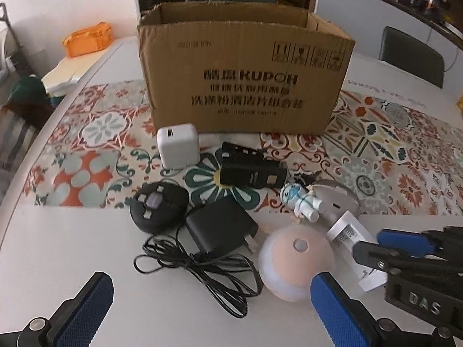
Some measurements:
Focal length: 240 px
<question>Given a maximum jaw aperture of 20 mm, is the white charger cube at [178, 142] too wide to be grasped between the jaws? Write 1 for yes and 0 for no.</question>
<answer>1</answer>
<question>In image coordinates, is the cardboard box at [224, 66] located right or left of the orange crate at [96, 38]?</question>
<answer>right</answer>
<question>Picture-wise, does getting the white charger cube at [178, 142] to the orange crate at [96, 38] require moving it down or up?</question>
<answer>up</answer>
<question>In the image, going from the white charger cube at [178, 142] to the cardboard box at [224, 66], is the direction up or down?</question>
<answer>up</answer>
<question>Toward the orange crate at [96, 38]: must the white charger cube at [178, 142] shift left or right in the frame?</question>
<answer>left</answer>
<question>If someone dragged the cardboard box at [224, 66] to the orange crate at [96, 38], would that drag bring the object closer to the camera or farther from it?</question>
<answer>farther</answer>
